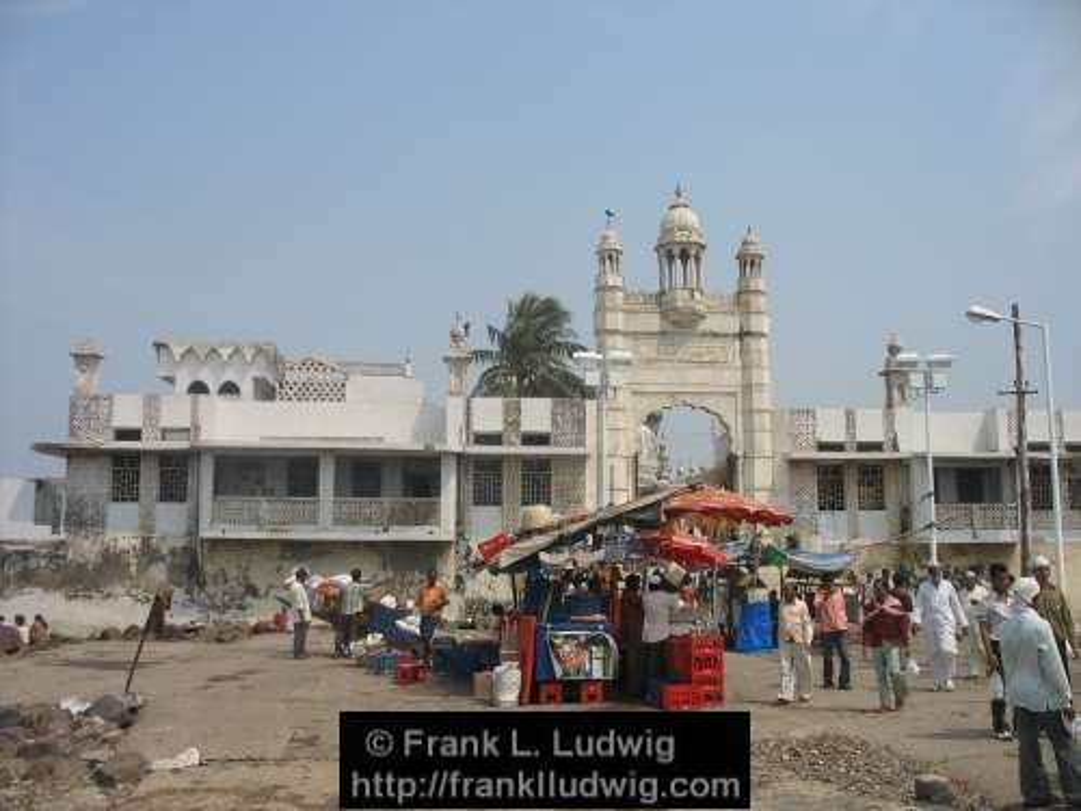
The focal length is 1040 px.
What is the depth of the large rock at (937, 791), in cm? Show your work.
Edge pixels: (913, 790), (954, 790)
Physical size ≈ 28.4 cm
Size in the image = 954 - 913 = 41 px
Depth = focal length × physical size / size in the image = 1040 × 28.4 / 41 = 720.4 cm
